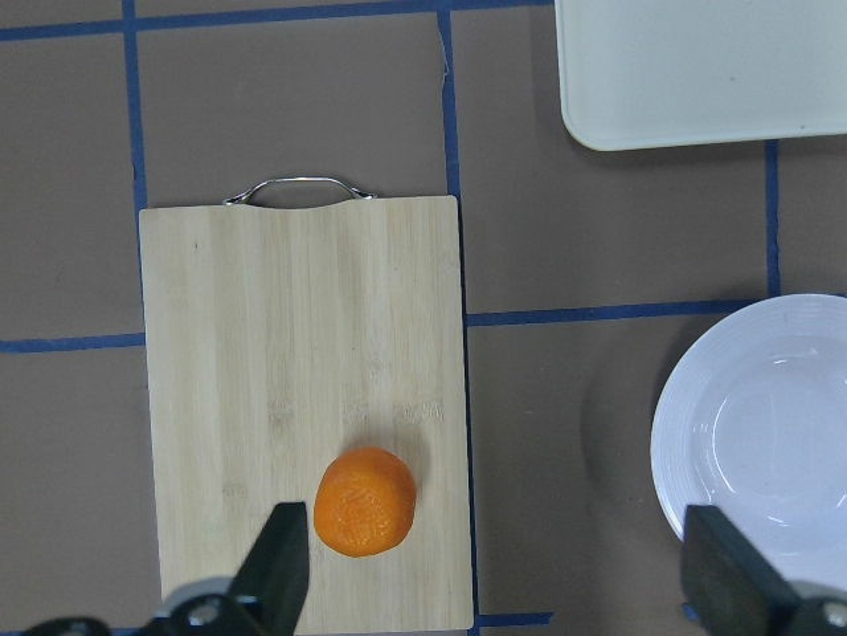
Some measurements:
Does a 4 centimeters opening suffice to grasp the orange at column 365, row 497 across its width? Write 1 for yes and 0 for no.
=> 0
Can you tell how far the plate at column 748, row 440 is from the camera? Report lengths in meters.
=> 0.469 meters
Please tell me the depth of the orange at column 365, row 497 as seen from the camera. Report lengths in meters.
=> 0.405 meters
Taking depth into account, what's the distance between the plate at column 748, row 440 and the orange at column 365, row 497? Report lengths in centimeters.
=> 29.4 centimeters
